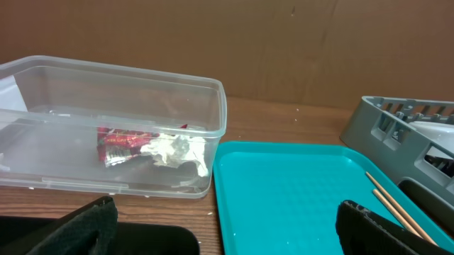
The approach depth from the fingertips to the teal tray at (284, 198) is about 18.4cm.
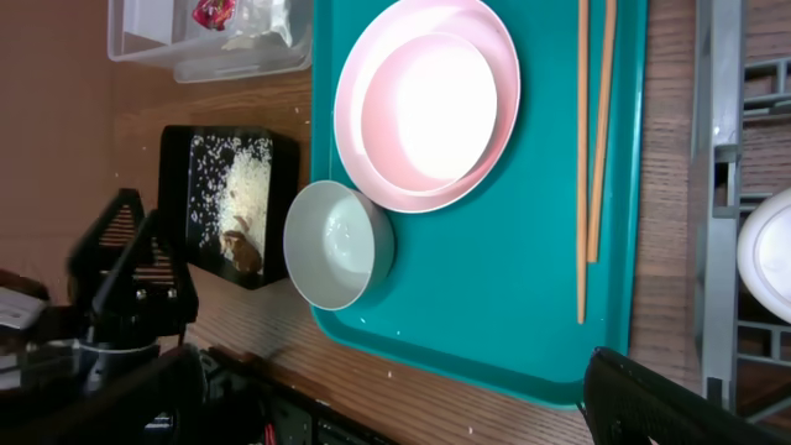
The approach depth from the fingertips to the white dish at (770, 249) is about 6.0cm.
